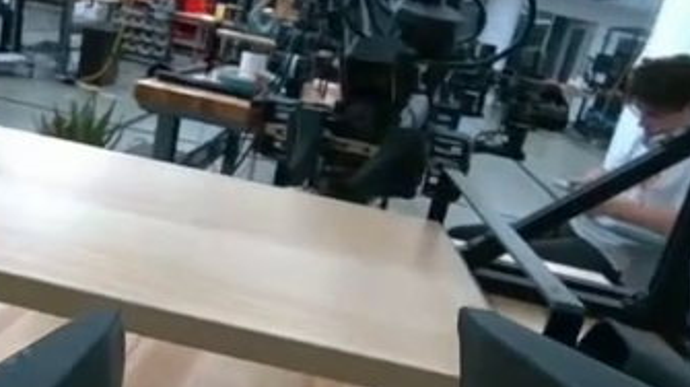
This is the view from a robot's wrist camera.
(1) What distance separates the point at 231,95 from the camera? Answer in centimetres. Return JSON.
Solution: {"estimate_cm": 194.9}
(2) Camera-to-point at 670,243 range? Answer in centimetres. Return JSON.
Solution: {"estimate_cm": 76.2}
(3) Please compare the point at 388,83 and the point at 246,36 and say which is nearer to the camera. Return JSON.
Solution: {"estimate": "point at 388,83"}
